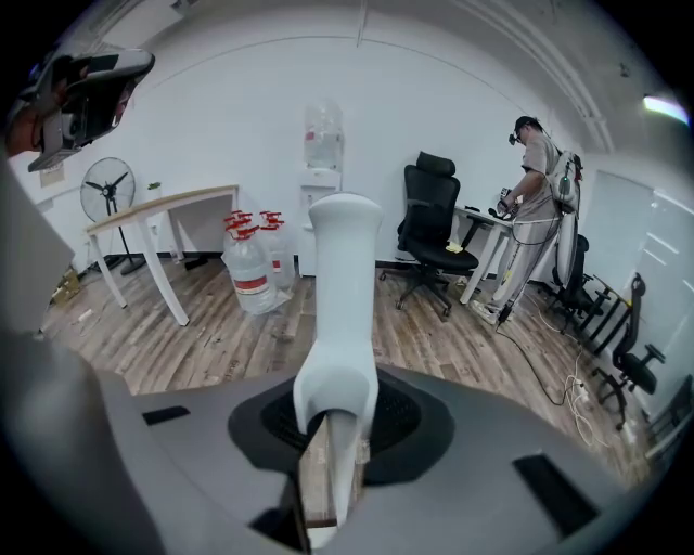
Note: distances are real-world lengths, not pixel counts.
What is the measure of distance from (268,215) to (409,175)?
1.155 metres

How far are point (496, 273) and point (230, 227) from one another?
276.3 cm

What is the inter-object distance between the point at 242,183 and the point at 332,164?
0.805 meters

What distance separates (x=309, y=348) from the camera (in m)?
0.801

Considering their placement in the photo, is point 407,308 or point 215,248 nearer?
point 407,308

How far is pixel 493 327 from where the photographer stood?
3.310ft

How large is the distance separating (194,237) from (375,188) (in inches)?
75.85

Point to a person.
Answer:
(537,183)

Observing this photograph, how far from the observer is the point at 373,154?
1.094m

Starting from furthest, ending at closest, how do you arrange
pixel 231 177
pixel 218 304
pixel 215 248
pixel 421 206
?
pixel 215 248 > pixel 231 177 > pixel 218 304 > pixel 421 206

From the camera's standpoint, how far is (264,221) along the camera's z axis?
4.173ft

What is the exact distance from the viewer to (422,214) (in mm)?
1153

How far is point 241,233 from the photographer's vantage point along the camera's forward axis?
0.776m

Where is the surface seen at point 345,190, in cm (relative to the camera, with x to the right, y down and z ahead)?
(-0.3, -75.9, 125.0)

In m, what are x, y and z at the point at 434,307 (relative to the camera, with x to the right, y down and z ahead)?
(0.691, 0.197, 1.181)

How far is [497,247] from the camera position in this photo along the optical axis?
1.489 metres

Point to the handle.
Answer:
(341, 292)

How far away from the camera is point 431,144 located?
102.6 centimetres

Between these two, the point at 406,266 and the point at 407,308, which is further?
the point at 406,266
